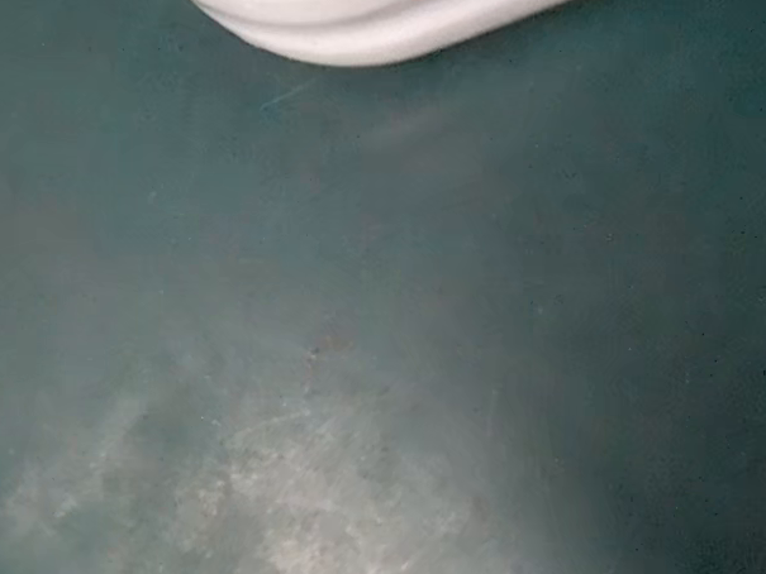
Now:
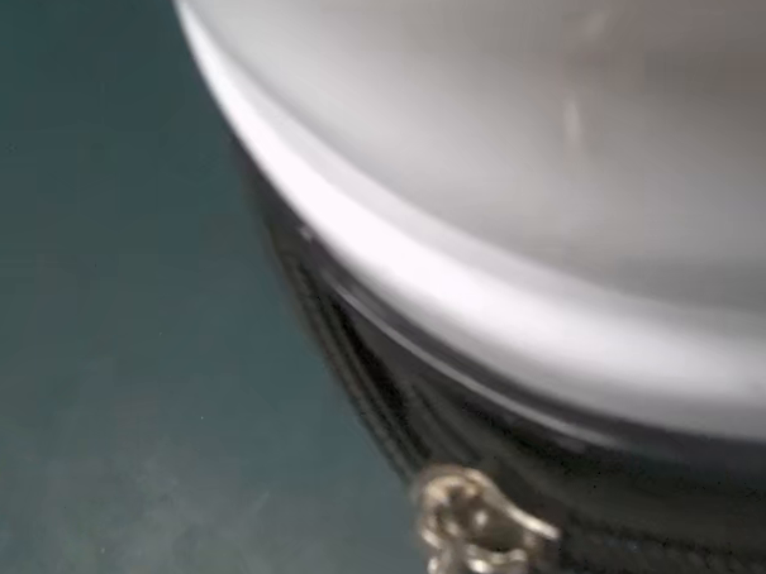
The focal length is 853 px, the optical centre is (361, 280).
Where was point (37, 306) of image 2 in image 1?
out of view
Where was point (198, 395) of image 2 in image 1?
[87, 186]
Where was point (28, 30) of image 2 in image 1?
out of view
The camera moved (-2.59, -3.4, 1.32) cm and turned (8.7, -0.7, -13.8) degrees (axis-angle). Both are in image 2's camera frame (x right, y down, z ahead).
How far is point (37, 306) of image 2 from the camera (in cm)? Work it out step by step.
Match in image 1: out of view, so can't triangulate
Estimated depth ≈ 24.6 cm
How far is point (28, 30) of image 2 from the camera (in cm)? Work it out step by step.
Match in image 1: out of view, so can't triangulate
Estimated depth ≈ 28.2 cm
